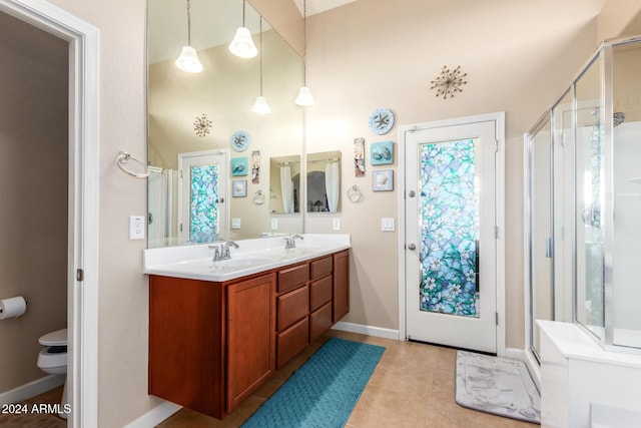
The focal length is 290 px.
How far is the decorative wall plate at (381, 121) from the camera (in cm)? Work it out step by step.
Edge pixels: (381, 108), (381, 135)
Real span ≈ 27.1 cm
Span in pixels = 135 − 108 = 27 px
Distance from the camera = focal length × real span ÷ span in pixels = 290 × 27.1 ÷ 27 = 291.1 cm
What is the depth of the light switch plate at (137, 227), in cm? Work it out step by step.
Edge pixels: (137, 215), (137, 239)
Real span ≈ 13.2 cm
Span in pixels = 239 − 215 = 24 px
Distance from the camera = focal length × real span ÷ span in pixels = 290 × 13.2 ÷ 24 = 159.5 cm
